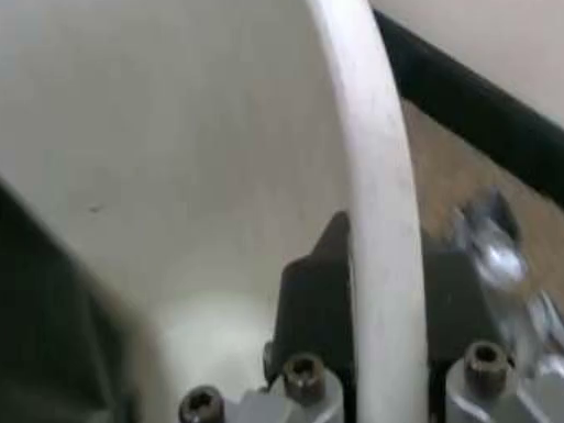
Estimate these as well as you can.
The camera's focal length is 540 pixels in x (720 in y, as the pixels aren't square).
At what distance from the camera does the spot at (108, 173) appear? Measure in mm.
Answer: 220
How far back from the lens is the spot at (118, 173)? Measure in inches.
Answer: 8.6
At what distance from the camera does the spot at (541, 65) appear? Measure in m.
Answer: 0.361
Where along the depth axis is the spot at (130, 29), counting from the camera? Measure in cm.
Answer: 18.9
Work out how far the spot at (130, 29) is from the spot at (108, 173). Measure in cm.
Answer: 5.0
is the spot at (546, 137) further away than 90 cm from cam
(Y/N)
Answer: N
